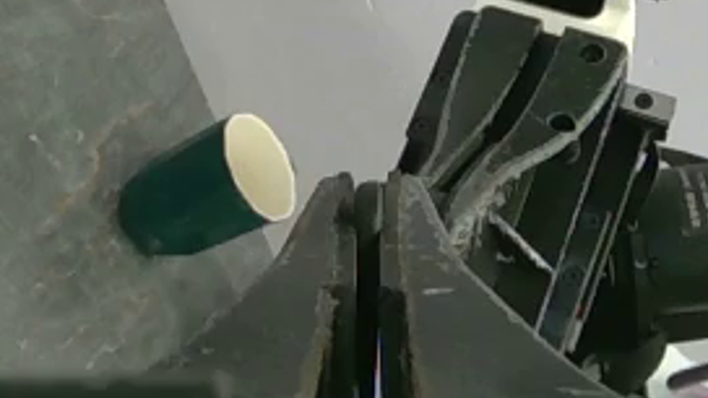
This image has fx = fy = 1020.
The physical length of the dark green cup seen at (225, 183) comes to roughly 13.2 centimeters.
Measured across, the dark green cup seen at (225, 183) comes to 7.4 centimeters.
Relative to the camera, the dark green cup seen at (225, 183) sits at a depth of 69.9 centimeters.
